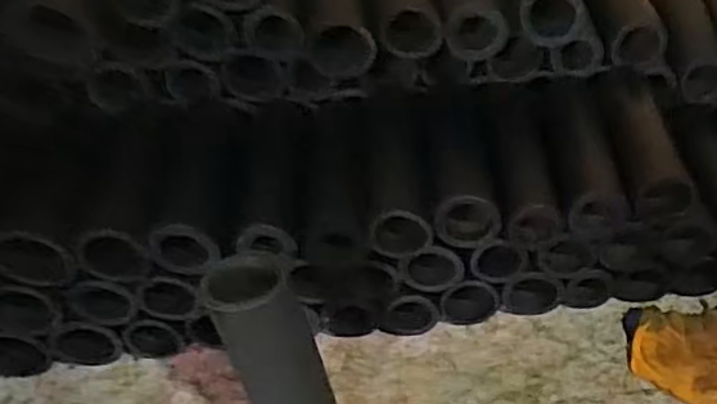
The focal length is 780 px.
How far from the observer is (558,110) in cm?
71.9

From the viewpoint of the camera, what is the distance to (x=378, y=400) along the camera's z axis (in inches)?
26.11

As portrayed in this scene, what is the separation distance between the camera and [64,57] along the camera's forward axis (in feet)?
2.34

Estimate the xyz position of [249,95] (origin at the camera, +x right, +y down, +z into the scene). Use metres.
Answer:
(-0.090, -0.093, 0.786)

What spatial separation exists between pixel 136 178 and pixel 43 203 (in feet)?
0.23

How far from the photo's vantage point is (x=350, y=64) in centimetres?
71.9

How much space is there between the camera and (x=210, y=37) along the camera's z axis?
2.427ft

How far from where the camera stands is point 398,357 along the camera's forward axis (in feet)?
2.29

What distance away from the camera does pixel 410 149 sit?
68.9 cm

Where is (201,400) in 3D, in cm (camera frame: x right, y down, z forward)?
(-12.8, 17.3, 70.3)

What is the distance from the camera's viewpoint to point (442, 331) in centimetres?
71.0

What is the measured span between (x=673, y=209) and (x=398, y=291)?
0.25 meters

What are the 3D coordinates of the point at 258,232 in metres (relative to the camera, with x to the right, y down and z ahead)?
(-0.073, 0.027, 0.661)

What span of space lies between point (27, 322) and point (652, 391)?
0.52 metres

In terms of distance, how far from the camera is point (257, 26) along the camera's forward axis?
29.17 inches

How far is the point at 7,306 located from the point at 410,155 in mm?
345

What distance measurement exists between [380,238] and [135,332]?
0.23 meters
